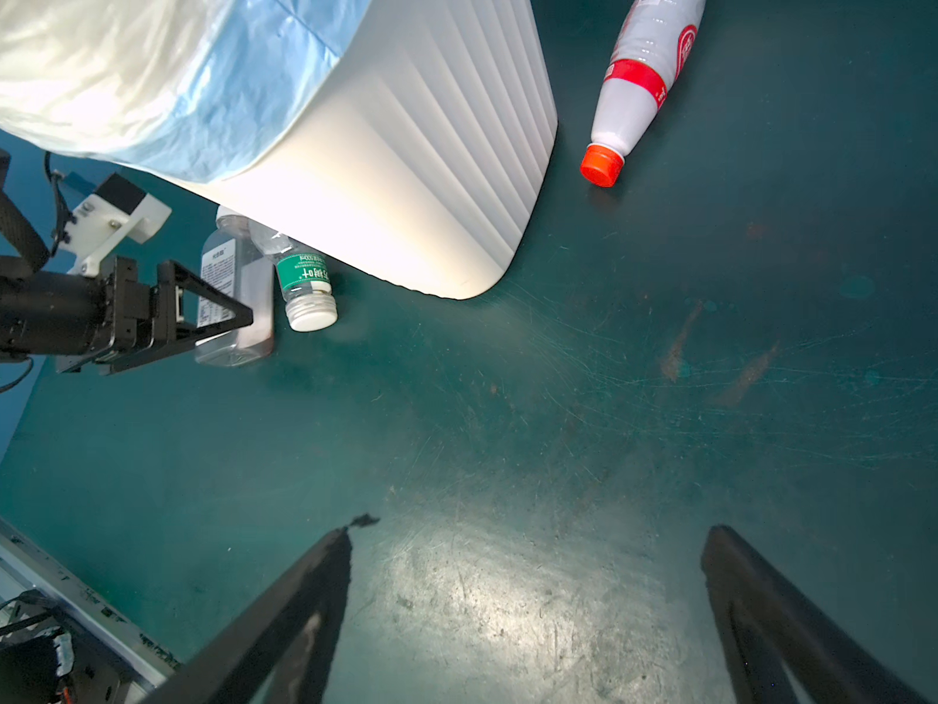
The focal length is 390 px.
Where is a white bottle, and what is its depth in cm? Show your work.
Pixel: (660, 25)
Opposite edges: (605, 75), (665, 98)
Apparent span = sqrt((665 - 605)**2 + (98 - 75)**2) = 64 px
True span ~ 4.7 cm
Depth = focal length * true span / apparent span = 390 * 4.7 / 64 = 28.6 cm
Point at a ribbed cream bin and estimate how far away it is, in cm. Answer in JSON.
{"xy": [403, 177], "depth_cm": 18.6}
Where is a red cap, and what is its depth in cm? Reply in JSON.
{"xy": [602, 165], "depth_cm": 29.6}
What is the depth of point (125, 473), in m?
0.432
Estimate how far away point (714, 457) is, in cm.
25.5
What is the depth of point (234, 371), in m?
0.412
